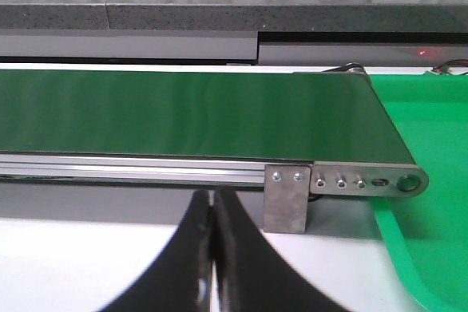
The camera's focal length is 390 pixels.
[request] Give me the side offset to the green tray at (424, 227), measured from the fingertips. In mm, please.
[reply] 169 mm right
[request] Depth reading at the green tray at (424, 227)? In mm, please.
[reply] approximately 320 mm
